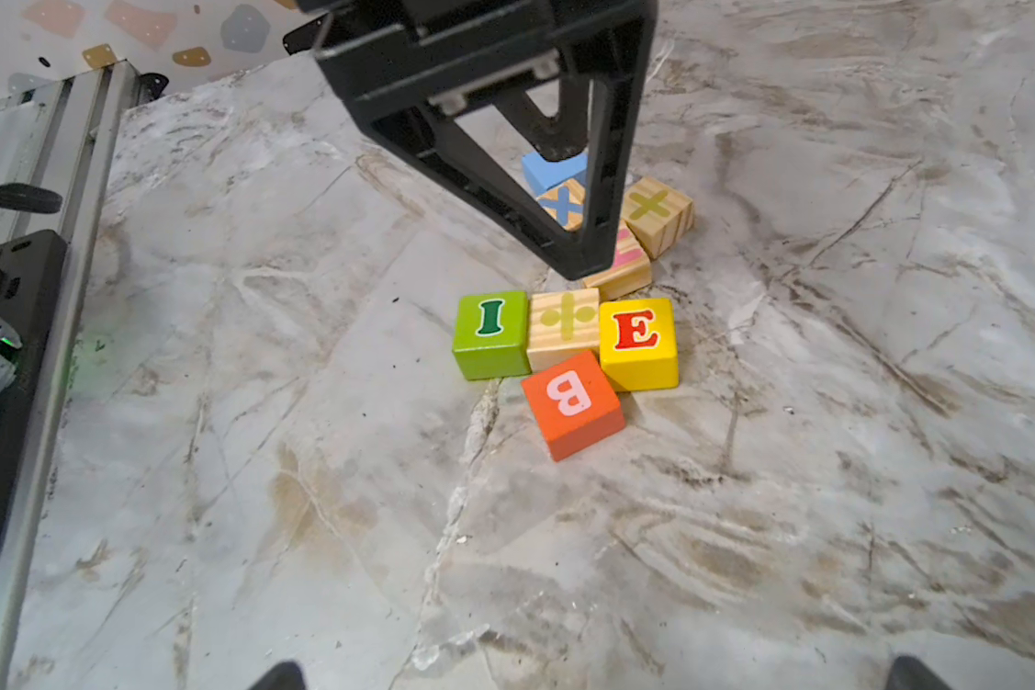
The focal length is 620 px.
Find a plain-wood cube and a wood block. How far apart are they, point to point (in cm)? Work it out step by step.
Plain-wood cube: pixel (564, 314), depth ≈ 25.3 cm
Wood block: pixel (569, 395), depth ≈ 22.8 cm
Gap across the image ≈ 2.9 cm
Depth gap = 25.3 − 22.8 = 2.5 cm
Straight-line distance = √(gap across the image² + depth gap²) = √(2.9² + 2.5²) = 3.8 cm
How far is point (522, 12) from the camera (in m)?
0.116
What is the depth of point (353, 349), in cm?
27.6
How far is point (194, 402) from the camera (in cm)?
26.9
